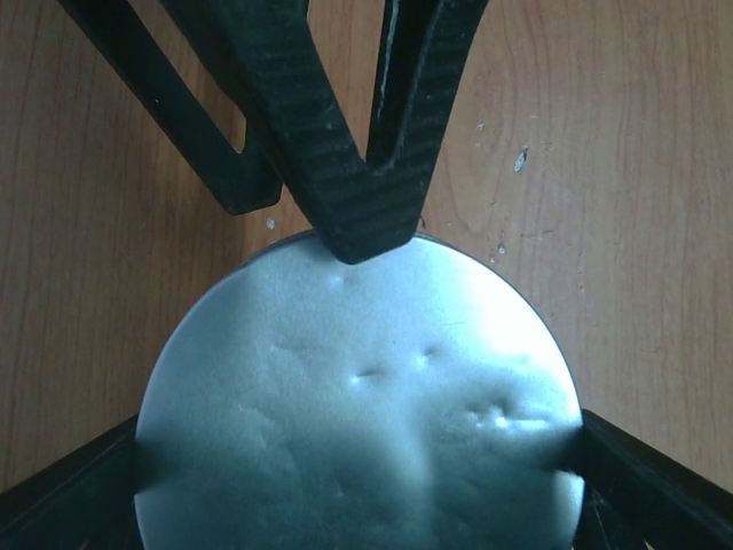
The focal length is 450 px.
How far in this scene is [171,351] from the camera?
0.081m

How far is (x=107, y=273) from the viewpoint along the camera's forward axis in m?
0.155

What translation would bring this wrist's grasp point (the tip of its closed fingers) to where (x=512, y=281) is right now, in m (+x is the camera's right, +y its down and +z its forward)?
(0.054, -0.033, 0.066)

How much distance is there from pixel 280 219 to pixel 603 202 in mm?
119

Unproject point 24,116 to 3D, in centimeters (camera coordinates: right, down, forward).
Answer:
(-12.1, -5.8, 15.9)

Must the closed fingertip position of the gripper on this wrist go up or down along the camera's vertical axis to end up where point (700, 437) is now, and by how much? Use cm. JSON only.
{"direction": "down", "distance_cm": 2.3}

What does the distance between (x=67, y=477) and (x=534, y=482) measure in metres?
0.077

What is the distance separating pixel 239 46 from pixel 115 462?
6.9 cm

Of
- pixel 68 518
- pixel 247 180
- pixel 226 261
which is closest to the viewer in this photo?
pixel 68 518

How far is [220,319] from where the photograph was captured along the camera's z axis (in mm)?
81

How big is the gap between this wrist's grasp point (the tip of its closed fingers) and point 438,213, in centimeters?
9.2

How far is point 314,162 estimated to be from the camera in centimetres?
6.0

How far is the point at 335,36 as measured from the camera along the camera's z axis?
0.166 m

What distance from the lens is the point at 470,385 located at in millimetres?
81

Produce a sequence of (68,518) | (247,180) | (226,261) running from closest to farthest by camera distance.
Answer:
(68,518) → (247,180) → (226,261)

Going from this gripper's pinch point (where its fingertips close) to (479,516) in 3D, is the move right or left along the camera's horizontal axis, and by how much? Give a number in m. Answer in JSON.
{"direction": "right", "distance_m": 0.020}

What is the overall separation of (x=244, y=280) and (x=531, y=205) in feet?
0.396

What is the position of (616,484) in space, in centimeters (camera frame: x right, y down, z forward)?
(4.3, 3.5, 7.4)

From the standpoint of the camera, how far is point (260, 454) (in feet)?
0.263

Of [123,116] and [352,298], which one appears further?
[123,116]

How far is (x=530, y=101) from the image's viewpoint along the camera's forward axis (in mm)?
168

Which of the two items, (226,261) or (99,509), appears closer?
(99,509)

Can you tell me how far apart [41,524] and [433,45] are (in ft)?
0.281

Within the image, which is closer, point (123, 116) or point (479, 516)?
point (479, 516)

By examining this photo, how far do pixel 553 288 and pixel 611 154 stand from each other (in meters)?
0.056

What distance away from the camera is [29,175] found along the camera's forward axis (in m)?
0.157

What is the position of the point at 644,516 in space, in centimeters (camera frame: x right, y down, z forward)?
(4.3, 3.6, 6.8)
